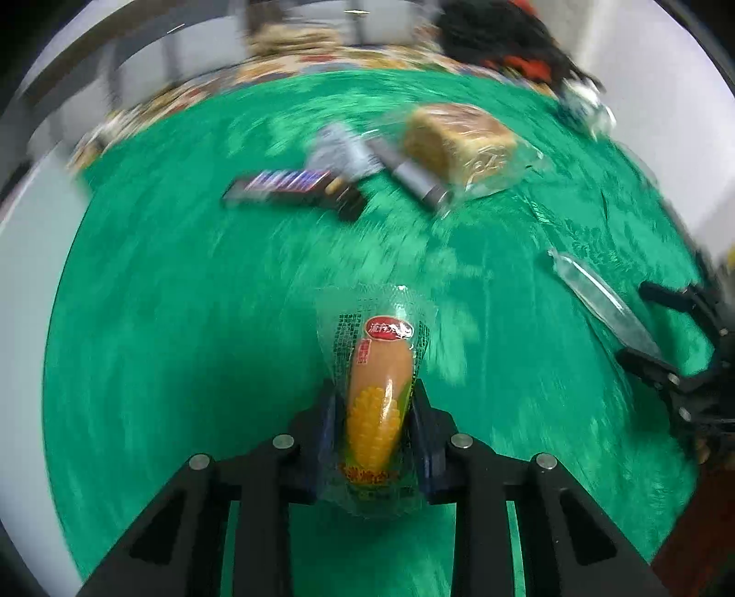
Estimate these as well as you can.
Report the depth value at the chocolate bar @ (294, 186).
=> 15.9 centimetres
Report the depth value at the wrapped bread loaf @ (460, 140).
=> 15.9 centimetres
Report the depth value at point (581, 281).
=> 15.1 centimetres
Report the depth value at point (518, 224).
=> 17.9 centimetres
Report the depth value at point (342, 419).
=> 9.6 centimetres
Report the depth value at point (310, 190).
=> 15.9 centimetres
